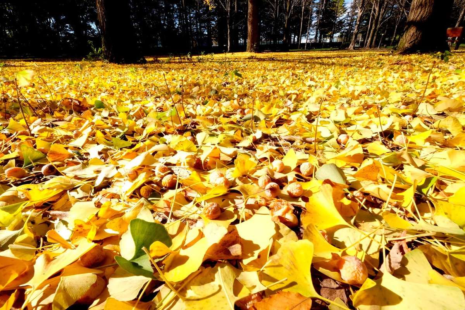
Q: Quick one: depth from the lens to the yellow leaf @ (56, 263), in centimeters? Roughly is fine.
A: 23cm
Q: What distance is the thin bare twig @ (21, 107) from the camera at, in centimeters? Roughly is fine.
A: 48cm
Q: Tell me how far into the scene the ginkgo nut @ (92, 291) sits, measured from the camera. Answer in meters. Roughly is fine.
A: 0.22m
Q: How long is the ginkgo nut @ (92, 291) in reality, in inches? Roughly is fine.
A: 1in
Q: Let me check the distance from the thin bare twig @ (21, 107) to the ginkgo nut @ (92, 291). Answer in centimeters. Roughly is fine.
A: 42cm
